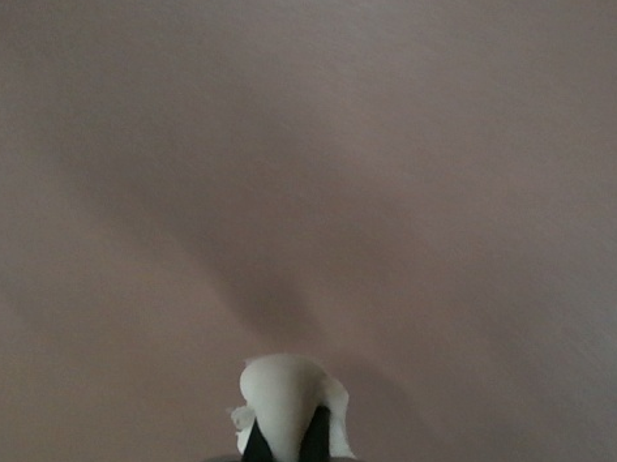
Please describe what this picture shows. The picture shows a rounded, off-white object with ragged edges at the tips of two dark gripper fingers, in front of a plain brownish surface marked by soft shadows.
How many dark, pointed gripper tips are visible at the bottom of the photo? Two dark tips.
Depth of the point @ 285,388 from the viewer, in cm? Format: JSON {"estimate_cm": 14.7}
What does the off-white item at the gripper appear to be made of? It appears to be made of a soft, pliable material, although the exact material cannot be determined.
